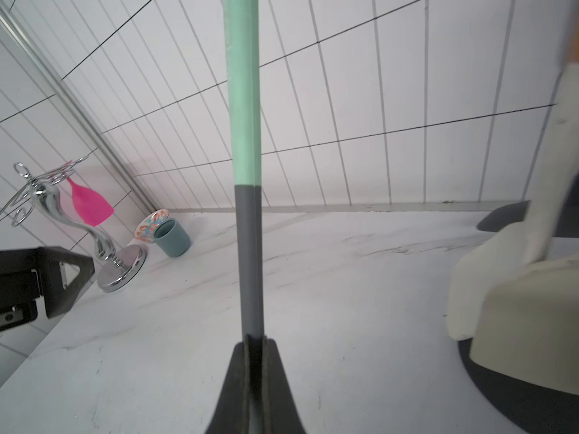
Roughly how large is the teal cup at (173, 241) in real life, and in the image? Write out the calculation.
Actual size ~ 9.8 cm
Edge pixels: (160, 224), (183, 253)
Size in pixels = sqrt((183 - 160)**2 + (253 - 224)**2) = 37 px
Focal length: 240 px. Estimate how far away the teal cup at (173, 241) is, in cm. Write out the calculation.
Distance = focal length * actual size / size in pixels = 240 * 9.8 / 37 = 63.6 cm
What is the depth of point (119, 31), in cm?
51.5
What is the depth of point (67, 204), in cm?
68.5
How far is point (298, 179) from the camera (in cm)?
56.3
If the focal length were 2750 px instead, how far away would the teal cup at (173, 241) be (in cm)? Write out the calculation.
Distance = focal length * actual size / size in pixels = 2750 * 9.8 / 37 = 728.4 cm
